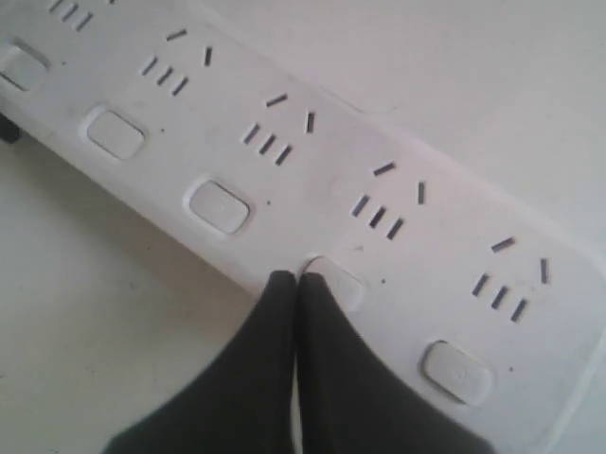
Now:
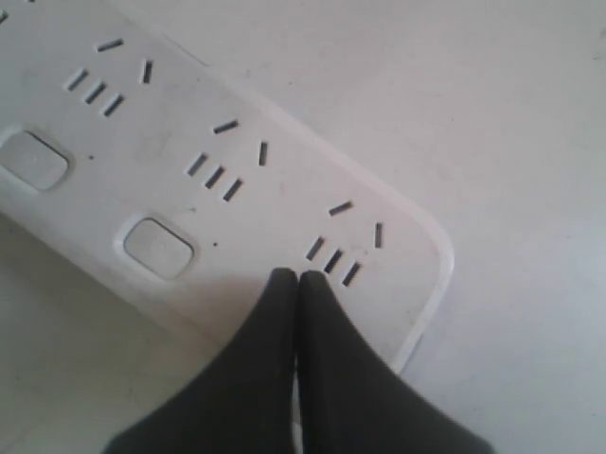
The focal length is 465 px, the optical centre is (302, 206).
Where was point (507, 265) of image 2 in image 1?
out of view
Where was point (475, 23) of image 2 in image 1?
[574, 70]
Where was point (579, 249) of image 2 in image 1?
out of view
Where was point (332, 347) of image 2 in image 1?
on the gripper
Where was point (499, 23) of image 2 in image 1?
[599, 69]
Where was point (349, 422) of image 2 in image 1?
on the gripper
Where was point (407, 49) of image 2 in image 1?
[505, 99]
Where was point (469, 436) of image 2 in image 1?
on the gripper
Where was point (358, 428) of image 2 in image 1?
on the gripper
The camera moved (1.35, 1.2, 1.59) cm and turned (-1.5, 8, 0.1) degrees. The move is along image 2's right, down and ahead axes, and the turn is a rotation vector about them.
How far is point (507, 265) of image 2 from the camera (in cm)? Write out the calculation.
Same point in image 1: out of view, so can't triangulate
Depth ≈ 15.5 cm
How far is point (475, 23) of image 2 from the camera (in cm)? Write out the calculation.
Same point in image 1: (574, 70)
Lens distortion: small
Corrected for the turn = (574, 70) rotated by (1.5, -8, -0.1) degrees = (494, 66)
Parallax in y = 66 − 23 = 43 px
Pixels from centre = 66 − 206 = -140 px
Depth = (focal length × move down − pixels from centre × move ahead) / parallax = (465 × 1.2 − (-140) × 1.59) / 43 = (558 − (-222.6)) / 43 = 780.6 / 43 = 18.2 cm
